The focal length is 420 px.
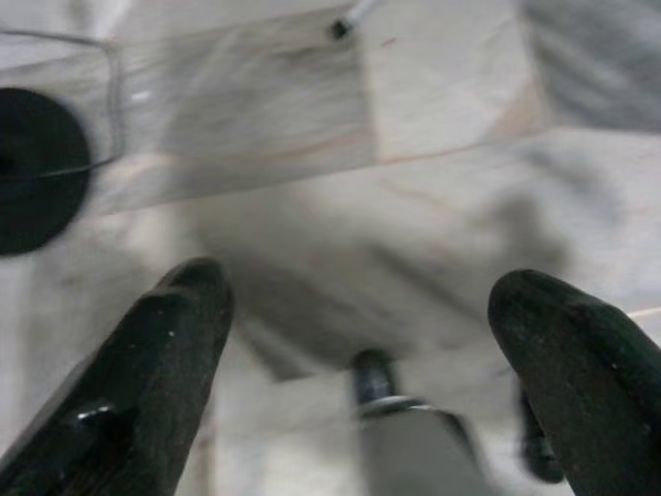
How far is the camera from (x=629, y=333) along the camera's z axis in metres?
0.066

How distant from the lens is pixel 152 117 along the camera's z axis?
0.725 m

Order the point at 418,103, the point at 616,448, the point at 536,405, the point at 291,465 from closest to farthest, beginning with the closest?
the point at 616,448
the point at 536,405
the point at 291,465
the point at 418,103

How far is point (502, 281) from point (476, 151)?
629mm

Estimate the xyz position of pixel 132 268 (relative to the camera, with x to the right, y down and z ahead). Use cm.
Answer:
(-32.6, 3.4, 66.2)

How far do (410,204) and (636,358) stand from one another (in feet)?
2.004

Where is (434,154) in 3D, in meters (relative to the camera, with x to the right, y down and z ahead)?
(0.156, -0.149, 0.675)

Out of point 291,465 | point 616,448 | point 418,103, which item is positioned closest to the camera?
point 616,448

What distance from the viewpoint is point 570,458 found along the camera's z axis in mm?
72

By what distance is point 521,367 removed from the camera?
8.7 cm

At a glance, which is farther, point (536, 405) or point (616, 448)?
point (536, 405)

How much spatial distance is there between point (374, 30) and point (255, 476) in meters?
0.743

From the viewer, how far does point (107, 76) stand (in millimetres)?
740

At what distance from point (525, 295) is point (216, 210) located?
666 millimetres

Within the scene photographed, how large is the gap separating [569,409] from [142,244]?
70.0cm

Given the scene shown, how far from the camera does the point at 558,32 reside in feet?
2.475

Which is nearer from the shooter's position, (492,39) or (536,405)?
(536,405)

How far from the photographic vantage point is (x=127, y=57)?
0.750 m

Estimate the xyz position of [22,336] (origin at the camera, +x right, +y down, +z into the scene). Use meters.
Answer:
(-0.489, 0.139, 0.641)

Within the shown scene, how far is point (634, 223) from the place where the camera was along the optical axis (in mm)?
660

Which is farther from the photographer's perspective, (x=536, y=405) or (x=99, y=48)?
(x=99, y=48)

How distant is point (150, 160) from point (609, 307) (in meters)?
0.748

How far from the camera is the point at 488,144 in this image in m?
0.679
